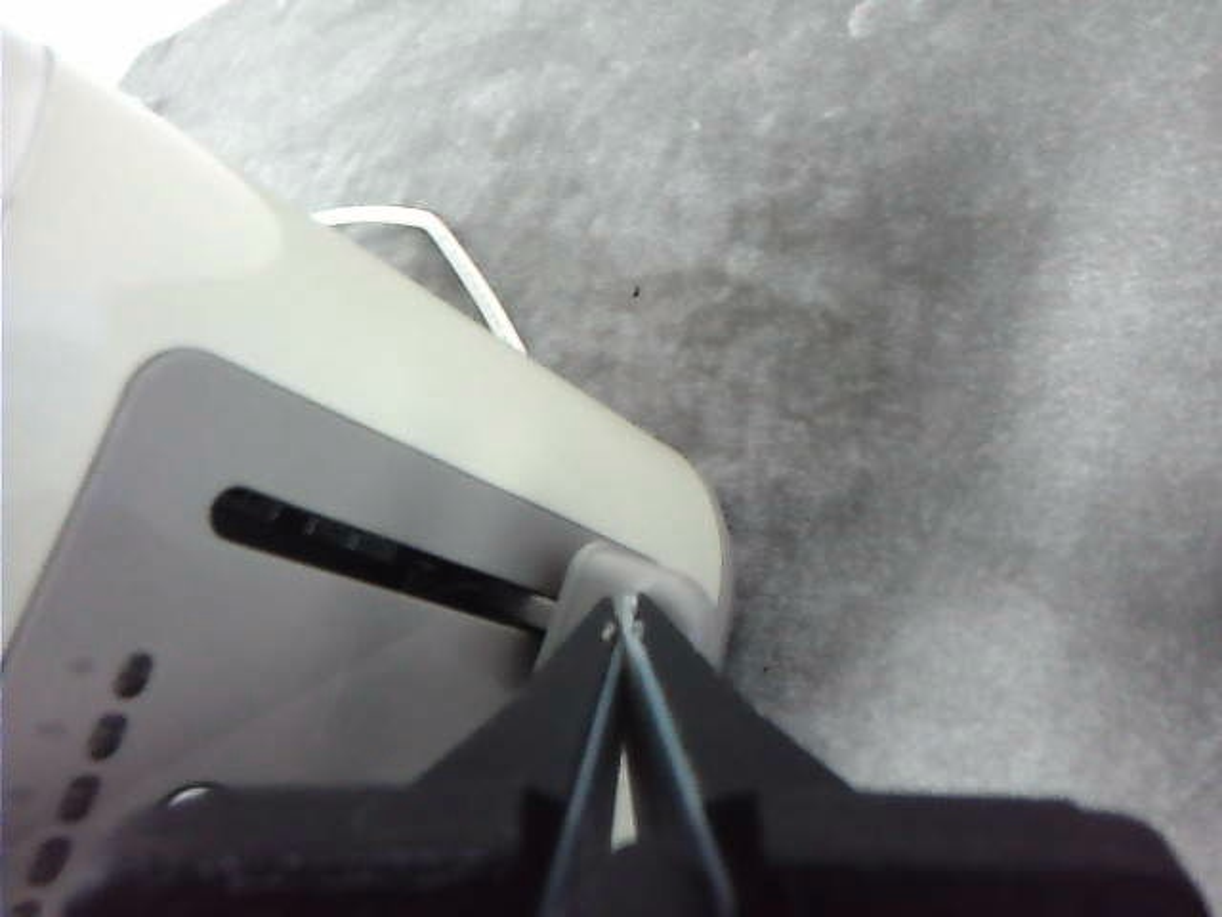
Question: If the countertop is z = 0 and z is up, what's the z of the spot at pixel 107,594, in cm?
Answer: 13.9 cm

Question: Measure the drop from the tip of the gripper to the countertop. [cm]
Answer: 8.2 cm

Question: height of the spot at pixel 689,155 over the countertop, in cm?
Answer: 0.0 cm

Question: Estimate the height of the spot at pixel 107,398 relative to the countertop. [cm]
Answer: 14.8 cm

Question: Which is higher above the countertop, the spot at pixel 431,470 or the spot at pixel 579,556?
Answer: The spot at pixel 431,470

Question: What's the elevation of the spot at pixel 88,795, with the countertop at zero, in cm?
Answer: 13.0 cm

